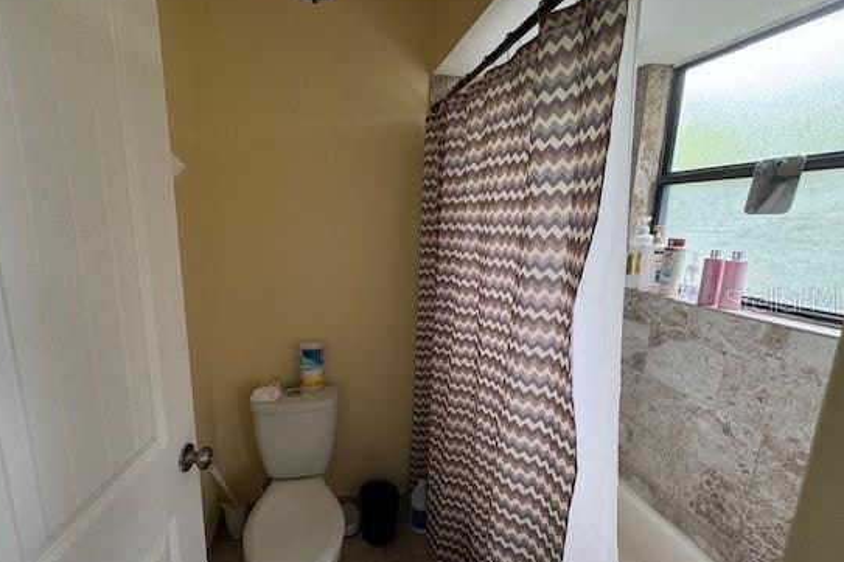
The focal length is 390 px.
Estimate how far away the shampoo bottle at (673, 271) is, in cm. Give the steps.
Endpoints: (678, 237), (667, 297)
Physical span ≈ 20.9 cm
Apparent span = √((678 − 667)² + (297 − 237)²) = 61 px
Depth = focal length × physical span / apparent span = 390 × 20.9 / 61 = 133.6 cm
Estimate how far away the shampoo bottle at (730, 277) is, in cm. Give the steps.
Endpoints: (739, 251), (727, 310)
Physical span ≈ 18.5 cm
Apparent span = √((739 − 727)² + (310 − 251)²) = 60 px
Depth = focal length × physical span / apparent span = 390 × 18.5 / 60 = 120.2 cm
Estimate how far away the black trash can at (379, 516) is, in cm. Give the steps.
Endpoints: (379, 478), (379, 547)
Physical span ≈ 32.4 cm
Apparent span = 547 − 478 = 69 px
Depth = focal length × physical span / apparent span = 390 × 32.4 / 69 = 183.1 cm
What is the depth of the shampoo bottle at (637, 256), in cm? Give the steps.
Endpoints: (645, 215), (633, 288)
Physical span ≈ 27.3 cm
Apparent span = √((645 − 633)² + (288 − 215)²) = 74 px
Depth = focal length × physical span / apparent span = 390 × 27.3 / 74 = 143.9 cm
